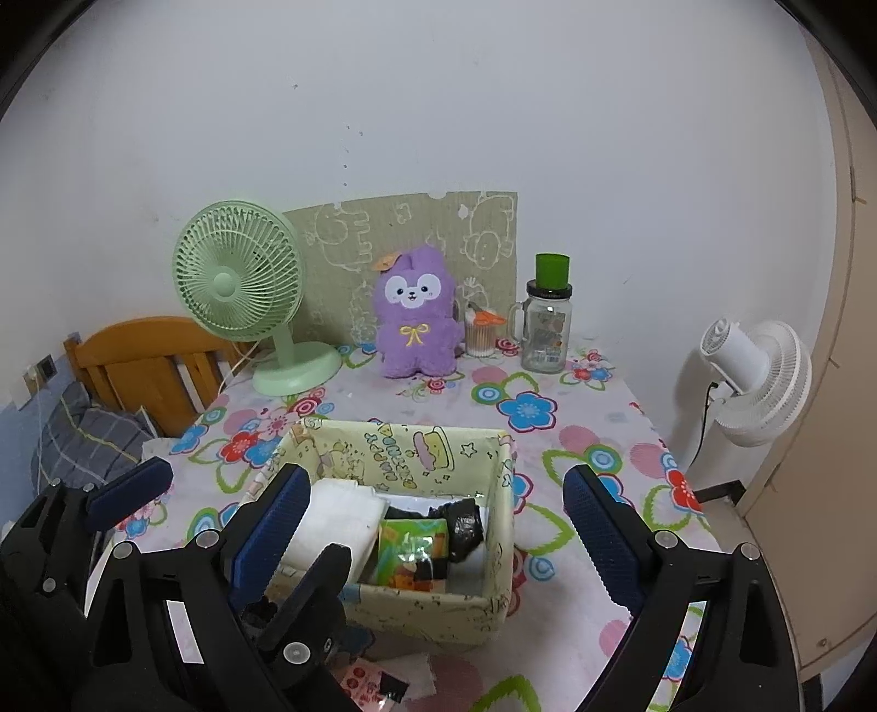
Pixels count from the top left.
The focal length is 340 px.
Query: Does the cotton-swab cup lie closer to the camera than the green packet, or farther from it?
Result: farther
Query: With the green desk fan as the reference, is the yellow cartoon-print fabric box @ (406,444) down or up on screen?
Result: down
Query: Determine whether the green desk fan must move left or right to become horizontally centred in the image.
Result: right
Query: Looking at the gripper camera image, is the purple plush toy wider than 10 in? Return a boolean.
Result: false
